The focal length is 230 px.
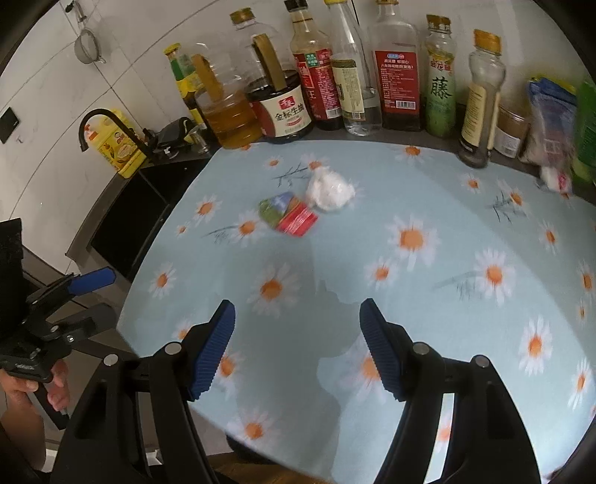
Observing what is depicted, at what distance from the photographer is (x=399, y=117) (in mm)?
296

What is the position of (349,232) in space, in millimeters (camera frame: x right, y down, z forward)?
(61, -17, 251)

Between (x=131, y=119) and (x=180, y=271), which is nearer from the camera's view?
(x=180, y=271)

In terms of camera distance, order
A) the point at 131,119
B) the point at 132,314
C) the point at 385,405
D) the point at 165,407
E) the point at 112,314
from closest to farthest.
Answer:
the point at 165,407 → the point at 112,314 → the point at 385,405 → the point at 132,314 → the point at 131,119

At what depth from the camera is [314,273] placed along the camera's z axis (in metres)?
0.239

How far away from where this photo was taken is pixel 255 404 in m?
0.184

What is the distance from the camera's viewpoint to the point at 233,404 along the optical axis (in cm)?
18.8

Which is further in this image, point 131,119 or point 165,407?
point 131,119

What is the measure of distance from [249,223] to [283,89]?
0.217 m

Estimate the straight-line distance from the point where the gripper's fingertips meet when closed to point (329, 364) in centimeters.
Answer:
9.5

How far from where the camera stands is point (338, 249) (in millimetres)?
244

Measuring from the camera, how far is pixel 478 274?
0.178 m

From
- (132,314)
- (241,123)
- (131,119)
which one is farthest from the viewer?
(131,119)

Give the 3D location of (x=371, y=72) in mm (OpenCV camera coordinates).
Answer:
(108, -249, 242)

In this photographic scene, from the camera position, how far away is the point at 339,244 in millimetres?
247

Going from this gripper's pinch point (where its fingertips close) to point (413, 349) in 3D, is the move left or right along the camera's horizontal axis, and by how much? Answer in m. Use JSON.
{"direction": "right", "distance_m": 0.044}

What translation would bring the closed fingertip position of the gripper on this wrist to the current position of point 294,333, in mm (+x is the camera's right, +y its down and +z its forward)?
(-2, 48, 82)

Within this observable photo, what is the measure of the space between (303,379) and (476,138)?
34.9 centimetres

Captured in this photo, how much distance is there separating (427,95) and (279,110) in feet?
0.775

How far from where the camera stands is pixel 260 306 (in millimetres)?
237

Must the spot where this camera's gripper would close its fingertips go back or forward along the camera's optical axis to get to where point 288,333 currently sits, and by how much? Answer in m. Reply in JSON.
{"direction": "forward", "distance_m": 0.084}

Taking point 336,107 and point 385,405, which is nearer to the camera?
point 385,405

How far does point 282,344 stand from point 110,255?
696 mm

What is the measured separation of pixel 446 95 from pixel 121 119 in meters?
0.866

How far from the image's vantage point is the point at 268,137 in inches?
14.96

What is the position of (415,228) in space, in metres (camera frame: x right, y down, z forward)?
(0.133, -0.020, 0.227)

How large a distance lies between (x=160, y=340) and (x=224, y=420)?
0.140m
